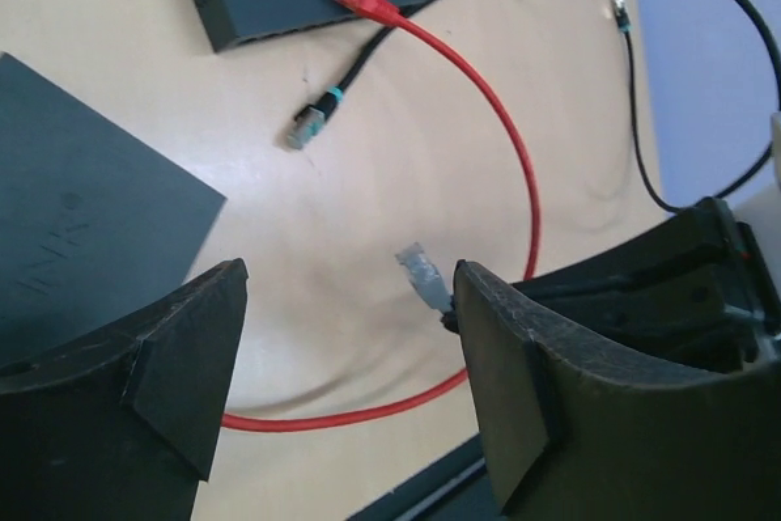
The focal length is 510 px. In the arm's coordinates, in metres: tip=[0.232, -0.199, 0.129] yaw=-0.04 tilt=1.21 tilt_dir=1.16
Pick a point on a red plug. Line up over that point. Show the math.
Red plug: at (364, 3)
Spot straight below the gripper: (177, 282)
Offset right in the picture ≈ 0.083 m
Offset up in the picture ≈ 0.158 m
Picture right, in the arm's axes = (cos(yaw), sin(yaw)) = (cos(-0.04), sin(-0.04)) = (0.999, -0.040)
Picture up, in the arm's axes = (-sin(yaw), cos(yaw)) = (0.040, 0.999)
Move = offset right * picture right + offset up * picture up = 0.083 * (0.999, -0.040) + 0.158 * (0.040, 0.999) = (0.089, 0.155) m
Target = tip + move = (0.232, -0.199) + (0.089, 0.155) = (0.321, -0.044) m
Distance to move = sqrt(0.089^2 + 0.155^2) = 0.179 m
Lined up before the move (within 0.02 m)? 0.179 >= 0.02, so no
